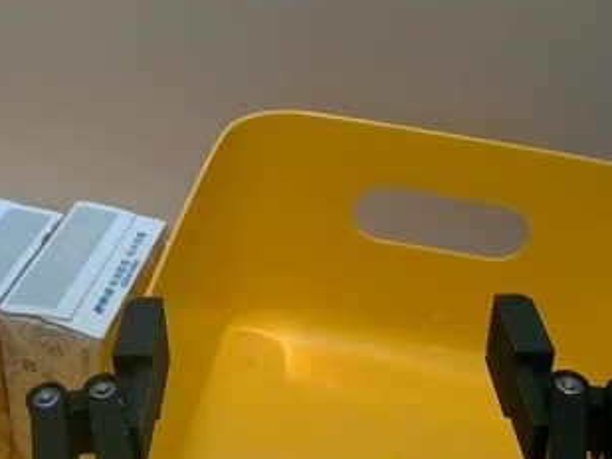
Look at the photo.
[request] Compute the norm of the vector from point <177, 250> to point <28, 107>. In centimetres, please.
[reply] approximately 19.3 cm
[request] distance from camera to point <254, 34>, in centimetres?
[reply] approximately 36.9 cm
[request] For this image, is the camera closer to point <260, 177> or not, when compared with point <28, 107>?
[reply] yes
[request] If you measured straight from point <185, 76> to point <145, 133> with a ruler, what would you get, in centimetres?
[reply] approximately 4.3 cm
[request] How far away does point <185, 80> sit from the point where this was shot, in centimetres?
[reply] approximately 38.8 cm
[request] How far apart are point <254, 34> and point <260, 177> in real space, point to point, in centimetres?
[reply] approximately 7.5 cm
